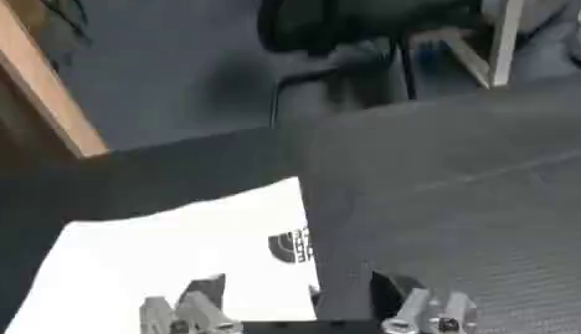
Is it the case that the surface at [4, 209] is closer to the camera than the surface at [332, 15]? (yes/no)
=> yes
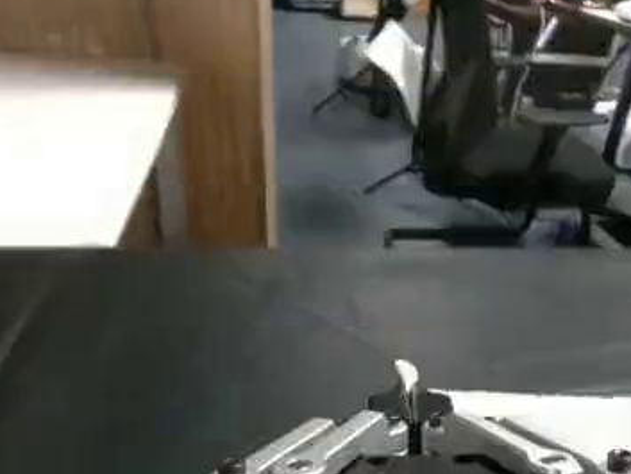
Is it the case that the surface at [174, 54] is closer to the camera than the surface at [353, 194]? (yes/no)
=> yes
